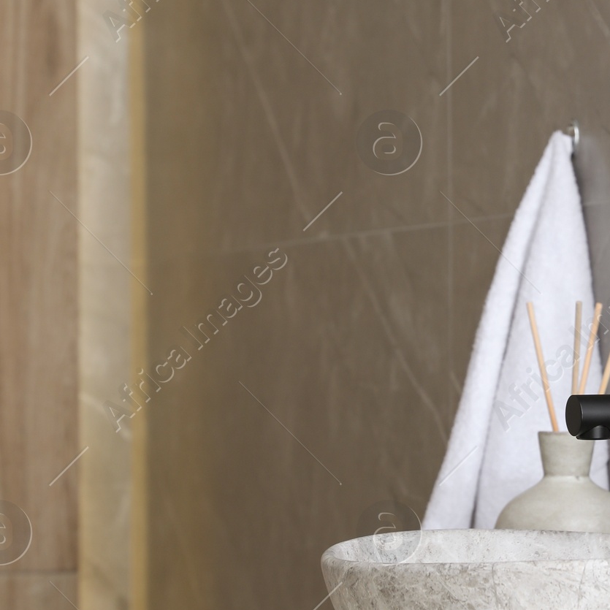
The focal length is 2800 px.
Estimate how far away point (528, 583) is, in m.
1.896
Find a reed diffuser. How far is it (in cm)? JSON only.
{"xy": [570, 454], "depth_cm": 239.9}
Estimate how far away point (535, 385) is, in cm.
254.0
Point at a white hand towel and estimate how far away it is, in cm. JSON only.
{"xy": [511, 352], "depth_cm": 255.4}
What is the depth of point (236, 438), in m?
3.402
